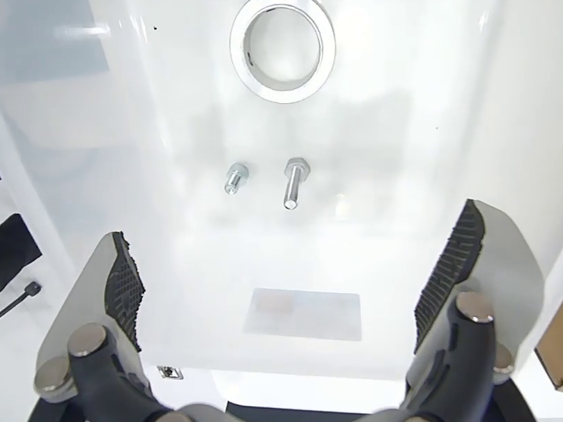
* **the flat pale label seen at column 304, row 316 observed depth:** 17.8 cm.
* **the flat pale label seen at column 304, row 316 len:** 6.0 cm.
